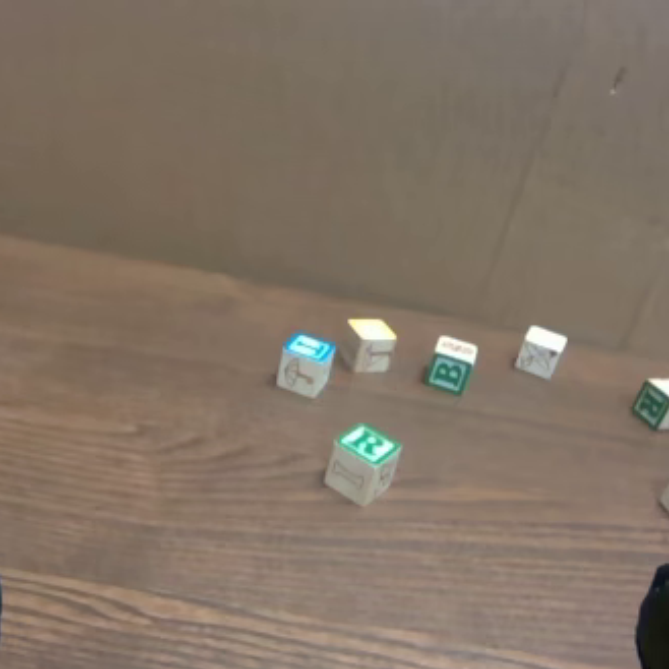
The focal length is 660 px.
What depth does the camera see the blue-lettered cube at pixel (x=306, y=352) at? Maybe 45.0 centimetres.
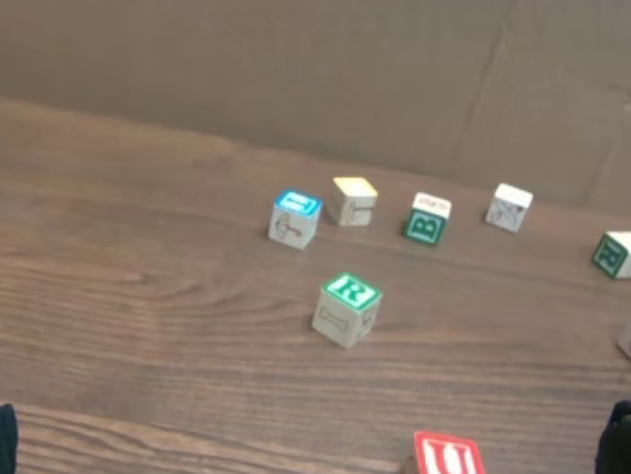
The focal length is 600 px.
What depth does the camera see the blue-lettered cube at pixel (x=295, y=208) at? Maybe 45.0 centimetres.
